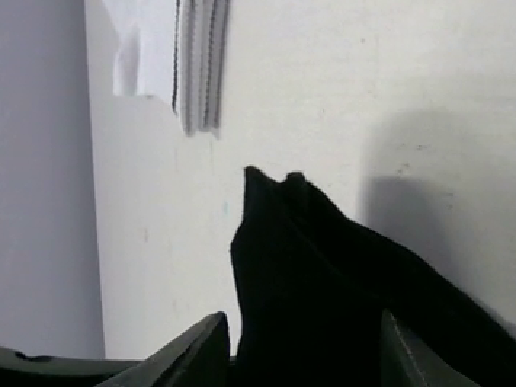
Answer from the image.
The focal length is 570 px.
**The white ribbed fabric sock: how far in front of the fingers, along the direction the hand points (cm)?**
23.4 centimeters

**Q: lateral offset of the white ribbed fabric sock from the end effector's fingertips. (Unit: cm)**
8.5 centimeters left

